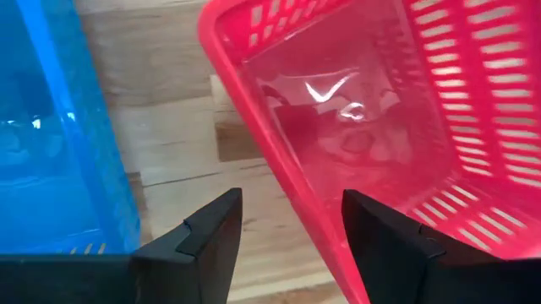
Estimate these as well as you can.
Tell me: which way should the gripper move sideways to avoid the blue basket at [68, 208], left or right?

right

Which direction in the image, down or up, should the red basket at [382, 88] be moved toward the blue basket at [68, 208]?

down

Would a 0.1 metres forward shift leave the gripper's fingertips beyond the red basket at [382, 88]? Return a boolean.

true

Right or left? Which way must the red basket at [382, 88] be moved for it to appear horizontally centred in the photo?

left

